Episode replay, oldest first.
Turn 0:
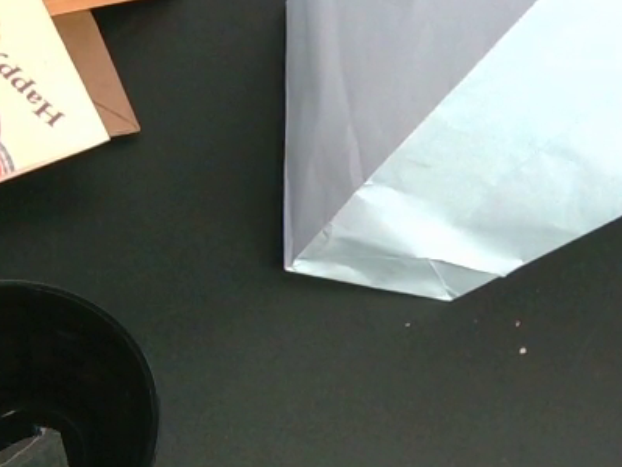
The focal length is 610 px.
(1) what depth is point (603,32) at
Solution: From the lens, point (603,32) is about 19.4 cm away.
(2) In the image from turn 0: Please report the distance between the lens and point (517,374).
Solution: From the lens, point (517,374) is about 36.2 cm away.
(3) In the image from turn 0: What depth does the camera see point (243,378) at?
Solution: The estimated depth of point (243,378) from the camera is 30.9 cm.
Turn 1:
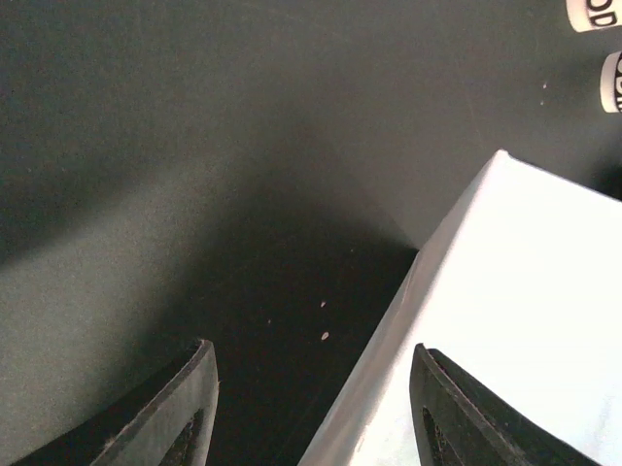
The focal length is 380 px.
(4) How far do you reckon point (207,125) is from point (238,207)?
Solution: Point (207,125) and point (238,207) sit about 3.5 cm from each other.
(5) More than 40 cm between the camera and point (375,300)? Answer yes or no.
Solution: No.
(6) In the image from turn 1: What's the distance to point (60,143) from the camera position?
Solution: Looking through the camera, point (60,143) is about 12.1 cm away.
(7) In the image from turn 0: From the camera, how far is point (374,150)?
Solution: The distance from the camera to point (374,150) is 25.8 cm.
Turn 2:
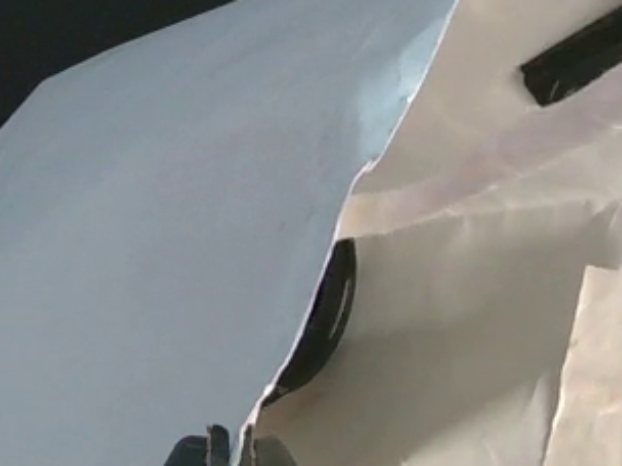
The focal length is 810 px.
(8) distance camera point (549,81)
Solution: Measured from the camera, point (549,81) is 22.0 cm away.
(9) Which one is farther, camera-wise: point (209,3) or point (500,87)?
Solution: For point (209,3) versus point (500,87), the deeper object is point (209,3).
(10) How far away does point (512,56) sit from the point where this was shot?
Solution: Looking through the camera, point (512,56) is about 22.5 cm away.
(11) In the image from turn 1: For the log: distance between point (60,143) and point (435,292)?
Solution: The 3D distance between point (60,143) and point (435,292) comes to 12.8 cm.
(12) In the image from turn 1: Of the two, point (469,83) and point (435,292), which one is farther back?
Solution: Out of point (469,83) and point (435,292), the one further from the camera is point (469,83).
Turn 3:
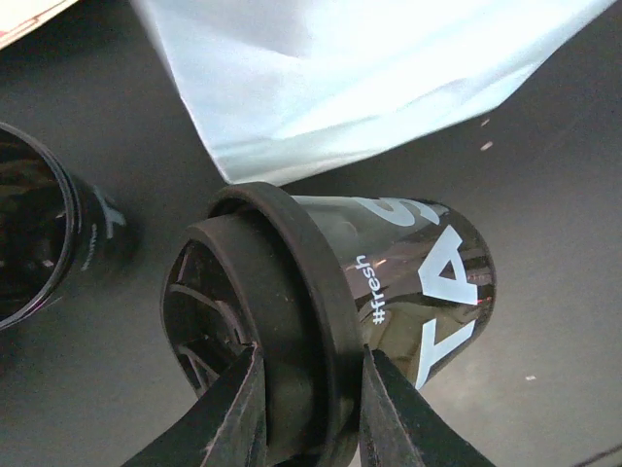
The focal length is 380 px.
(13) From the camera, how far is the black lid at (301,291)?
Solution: The black lid at (301,291) is at a depth of 8.7 cm.
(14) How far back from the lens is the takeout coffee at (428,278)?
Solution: The depth at the takeout coffee at (428,278) is 11.0 cm.
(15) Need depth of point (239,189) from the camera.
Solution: Point (239,189) lies at roughly 10.3 cm from the camera.
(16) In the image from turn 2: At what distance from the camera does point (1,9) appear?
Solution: From the lens, point (1,9) is about 44.8 cm away.
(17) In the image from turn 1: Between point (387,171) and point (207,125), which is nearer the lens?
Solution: Comparing point (207,125) with point (387,171), the nearer to the camera is point (207,125).
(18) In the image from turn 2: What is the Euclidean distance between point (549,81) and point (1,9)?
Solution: The Euclidean distance from point (549,81) to point (1,9) measures 34.6 cm.
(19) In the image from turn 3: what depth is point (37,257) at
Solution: The image puts point (37,257) at a depth of 23.3 cm.
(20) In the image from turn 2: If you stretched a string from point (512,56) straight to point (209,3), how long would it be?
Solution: The vector from point (512,56) to point (209,3) has a length of 31.3 cm.
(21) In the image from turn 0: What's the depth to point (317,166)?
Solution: From the lens, point (317,166) is about 30.9 cm away.
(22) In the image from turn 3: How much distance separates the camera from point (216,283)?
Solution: The image puts point (216,283) at a depth of 10.1 cm.
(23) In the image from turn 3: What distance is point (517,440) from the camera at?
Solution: The depth at point (517,440) is 25.2 cm.
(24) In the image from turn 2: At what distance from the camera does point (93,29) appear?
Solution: The distance between the lens and point (93,29) is 46.2 cm.
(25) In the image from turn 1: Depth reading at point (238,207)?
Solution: Along the camera's viewing axis, point (238,207) is 16.1 cm out.
